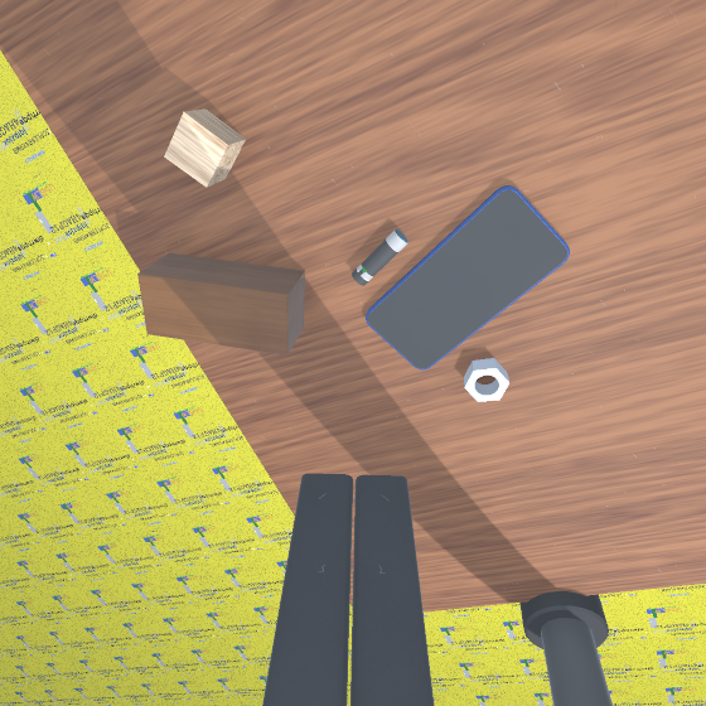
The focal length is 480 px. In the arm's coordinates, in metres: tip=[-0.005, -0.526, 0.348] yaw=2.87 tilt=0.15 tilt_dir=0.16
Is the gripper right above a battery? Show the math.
Battery: at (380, 257)
Spot straight below the gripper: (410, 227)
Gap right in the image ≈ -0.021 m
Gap up in the image ≈ -0.021 m
Image right, in the arm's axes = (cos(yaw), sin(yaw)) = (cos(2.87), sin(2.87)) = (-0.963, 0.268)
Image up, in the arm's axes = (-sin(yaw), cos(yaw)) = (-0.268, -0.963)
Move = gap right × image right + gap up × image up = -0.021 × (-0.963, 0.268) + (-0.021) × (-0.268, -0.963) = (0.026, 0.015) m
Target = tip + move = (-0.005, -0.526) + (0.026, 0.015) = (0.021, -0.511) m
Length of the move = √(0.026² + 0.015²) = 0.030 m
Lined up (within 0.02 m)? 0.030 ≥ 0.02, so no
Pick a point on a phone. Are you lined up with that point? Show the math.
Phone: at (468, 279)
Spot straight below the gripper: (410, 227)
Gap right in the image ≈ 0.047 m
Gap up in the image ≈ -0.036 m
Image right, in the arm's axes = (cos(yaw), sin(yaw)) = (cos(2.87), sin(2.87)) = (-0.963, 0.268)
Image up, in the arm's axes = (-sin(yaw), cos(yaw)) = (-0.268, -0.963)
Move = gap right × image right + gap up × image up = 0.047 × (-0.963, 0.268) + (-0.036) × (-0.268, -0.963) = (-0.036, 0.047) m
Target = tip + move = (-0.005, -0.526) + (-0.036, 0.047) = (-0.041, -0.479) m
Length of the move = √((-0.036)² + 0.047²) = 0.059 m
Lined up (within 0.02 m)? 0.059 ≥ 0.02, so no
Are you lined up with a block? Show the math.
Block: at (223, 303)
Spot straight below the gripper: (410, 227)
Gap right in the image ≈ -0.135 m
Gap up in the image ≈ -0.053 m
Image right, in the arm's axes = (cos(yaw), sin(yaw)) = (cos(2.87), sin(2.87)) = (-0.963, 0.268)
Image up, in the arm's axes = (-sin(yaw), cos(yaw)) = (-0.268, -0.963)
Move = gap right × image right + gap up × image up = -0.135 × (-0.963, 0.268) + (-0.053) × (-0.268, -0.963) = (0.144, 0.015) m
Target = tip + move = (-0.005, -0.526) + (0.144, 0.015) = (0.139, -0.511) m
Length of the move = √(0.144² + 0.015²) = 0.145 m
Lined up (within 0.02 m)? 0.145 ≥ 0.02, so no
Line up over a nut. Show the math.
Nut: at (489, 388)
Spot straight below the gripper: (410, 227)
Gap right in the image ≈ 0.079 m
Gap up in the image ≈ -0.135 m
Image right, in the arm's axes = (cos(yaw), sin(yaw)) = (cos(2.87), sin(2.87)) = (-0.963, 0.268)
Image up, in the arm's axes = (-sin(yaw), cos(yaw)) = (-0.268, -0.963)
Move = gap right × image right + gap up × image up = 0.079 × (-0.963, 0.268) + (-0.135) × (-0.268, -0.963) = (-0.040, 0.151) m
Target = tip + move = (-0.005, -0.526) + (-0.040, 0.151) = (-0.045, -0.375) m
Length of the move = √((-0.040)² + 0.151²) = 0.156 m
Already lined up (within 0.02 m)? 0.156 ≥ 0.02, so no
